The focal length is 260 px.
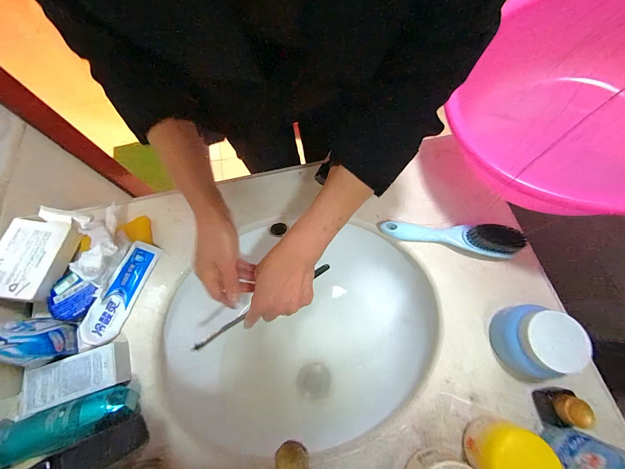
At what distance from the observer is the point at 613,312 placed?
49.7 centimetres

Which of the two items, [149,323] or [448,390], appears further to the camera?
[149,323]

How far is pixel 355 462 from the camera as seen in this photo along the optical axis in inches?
12.77

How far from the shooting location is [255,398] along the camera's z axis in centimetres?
46.4

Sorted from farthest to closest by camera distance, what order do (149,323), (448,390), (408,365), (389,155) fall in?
(408,365) > (149,323) > (448,390) > (389,155)

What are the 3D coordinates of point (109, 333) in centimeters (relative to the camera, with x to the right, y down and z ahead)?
(-28.3, 13.9, 36.9)

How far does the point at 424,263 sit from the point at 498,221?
0.141 metres

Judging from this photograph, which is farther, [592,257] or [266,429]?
[592,257]

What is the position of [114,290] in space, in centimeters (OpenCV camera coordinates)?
(-28.5, 8.0, 38.0)

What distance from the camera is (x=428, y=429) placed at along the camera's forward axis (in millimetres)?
333

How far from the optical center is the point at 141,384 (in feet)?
1.170

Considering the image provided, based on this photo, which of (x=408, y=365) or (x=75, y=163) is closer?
(x=408, y=365)

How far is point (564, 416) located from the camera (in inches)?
12.14

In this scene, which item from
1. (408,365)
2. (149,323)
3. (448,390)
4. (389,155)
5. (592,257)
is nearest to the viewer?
(389,155)

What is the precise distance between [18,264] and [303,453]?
438mm

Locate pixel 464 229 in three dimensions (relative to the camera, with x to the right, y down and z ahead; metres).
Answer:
(0.235, -0.008, 0.407)

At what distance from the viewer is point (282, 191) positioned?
45.6cm

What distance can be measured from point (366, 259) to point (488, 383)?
25.7 cm

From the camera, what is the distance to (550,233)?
2.082 ft

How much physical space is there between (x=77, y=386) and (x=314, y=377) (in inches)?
13.45

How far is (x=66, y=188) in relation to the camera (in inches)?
20.05

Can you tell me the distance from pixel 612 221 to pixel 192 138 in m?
0.724
